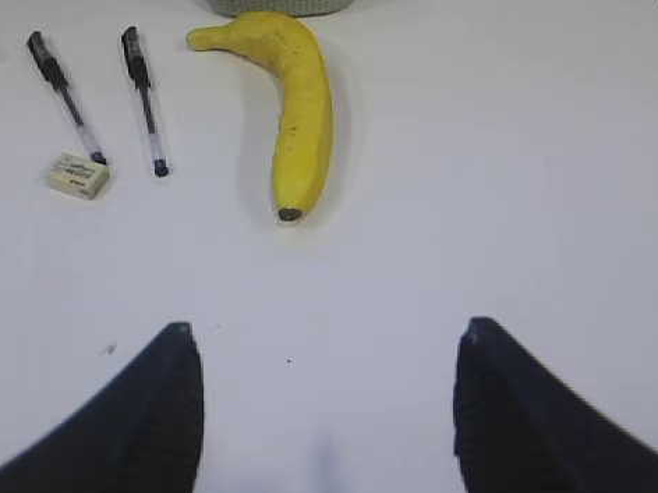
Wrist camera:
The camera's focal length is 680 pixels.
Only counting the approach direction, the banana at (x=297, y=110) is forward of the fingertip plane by three hundred nine millimetres.
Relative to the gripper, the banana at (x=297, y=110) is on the left.
